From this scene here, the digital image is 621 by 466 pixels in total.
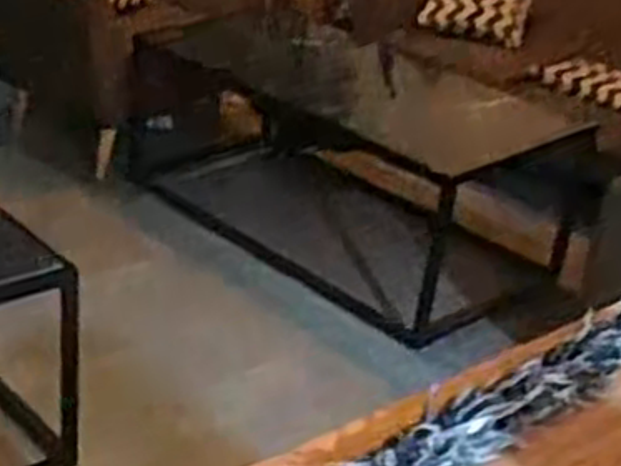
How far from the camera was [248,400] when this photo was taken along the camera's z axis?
8.782 feet

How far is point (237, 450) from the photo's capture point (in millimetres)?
2617

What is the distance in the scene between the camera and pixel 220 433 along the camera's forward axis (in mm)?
2647

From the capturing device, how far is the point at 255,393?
2.668m

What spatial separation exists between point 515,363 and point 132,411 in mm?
1805

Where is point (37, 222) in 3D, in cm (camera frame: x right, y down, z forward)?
(-72.7, -3.0, 287.6)

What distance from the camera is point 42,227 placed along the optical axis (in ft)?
9.358

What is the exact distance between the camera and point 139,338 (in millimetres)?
2734

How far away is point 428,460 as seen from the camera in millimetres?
913

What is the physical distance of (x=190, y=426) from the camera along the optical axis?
8.638 ft

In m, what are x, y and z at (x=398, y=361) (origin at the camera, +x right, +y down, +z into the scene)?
(0.206, 0.308, 2.650)

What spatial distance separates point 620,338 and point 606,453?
0.156 metres

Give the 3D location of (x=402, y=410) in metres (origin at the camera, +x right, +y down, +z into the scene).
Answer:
(0.078, 0.153, 0.959)

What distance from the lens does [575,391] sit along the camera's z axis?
1019 mm
